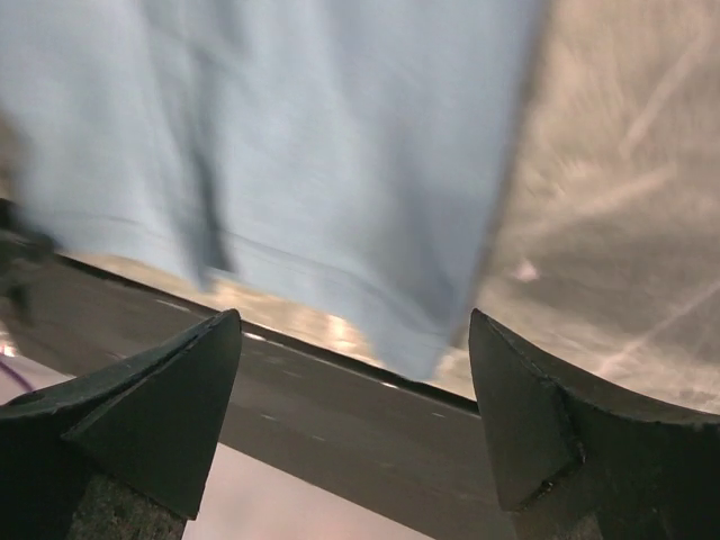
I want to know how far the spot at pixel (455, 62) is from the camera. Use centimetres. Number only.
13.3

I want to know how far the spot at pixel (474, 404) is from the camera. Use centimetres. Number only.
20.3

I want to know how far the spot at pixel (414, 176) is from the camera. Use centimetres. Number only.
15.8

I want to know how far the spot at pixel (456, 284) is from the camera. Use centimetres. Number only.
17.3

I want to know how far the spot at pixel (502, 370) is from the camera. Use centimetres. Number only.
11.0

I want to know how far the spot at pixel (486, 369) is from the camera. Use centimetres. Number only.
12.5

